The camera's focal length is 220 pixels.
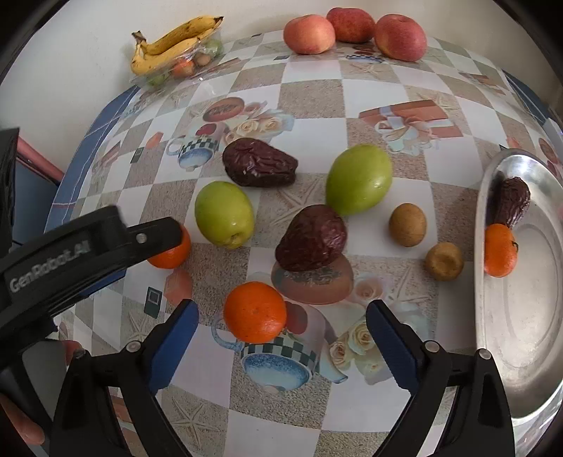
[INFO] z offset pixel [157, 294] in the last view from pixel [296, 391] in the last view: 0.043 meters
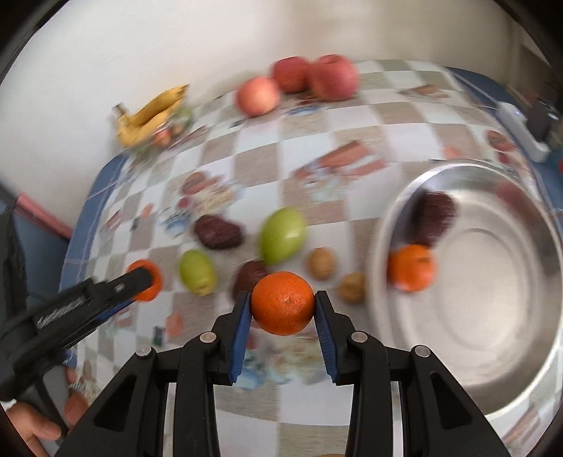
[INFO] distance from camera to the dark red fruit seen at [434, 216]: 0.143 meters
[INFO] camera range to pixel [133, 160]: 0.432 meters
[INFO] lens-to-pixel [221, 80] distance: 0.368 meters
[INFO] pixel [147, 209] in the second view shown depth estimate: 0.304 meters
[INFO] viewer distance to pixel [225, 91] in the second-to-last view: 0.214 meters
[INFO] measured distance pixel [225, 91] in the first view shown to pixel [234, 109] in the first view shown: 0.051 meters
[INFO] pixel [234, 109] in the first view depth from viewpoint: 0.197 meters
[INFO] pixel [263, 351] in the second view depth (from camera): 0.167 meters
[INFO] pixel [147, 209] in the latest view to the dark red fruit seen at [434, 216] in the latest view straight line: 0.383 meters
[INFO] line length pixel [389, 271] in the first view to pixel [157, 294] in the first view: 0.176 meters
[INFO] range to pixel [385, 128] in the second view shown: 0.210 meters
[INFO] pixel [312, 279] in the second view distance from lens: 0.182 meters
